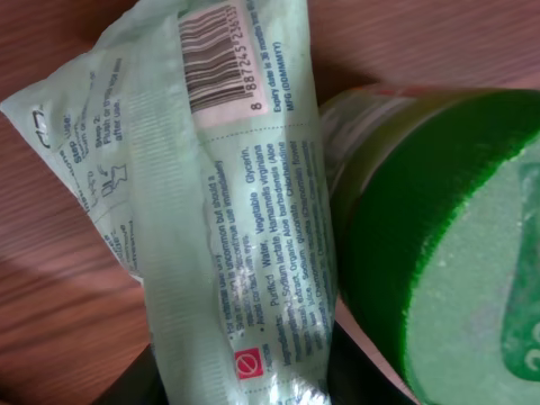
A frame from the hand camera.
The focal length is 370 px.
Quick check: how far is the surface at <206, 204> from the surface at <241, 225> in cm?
0.8

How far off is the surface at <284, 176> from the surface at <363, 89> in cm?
6.4

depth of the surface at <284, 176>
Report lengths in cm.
7.2

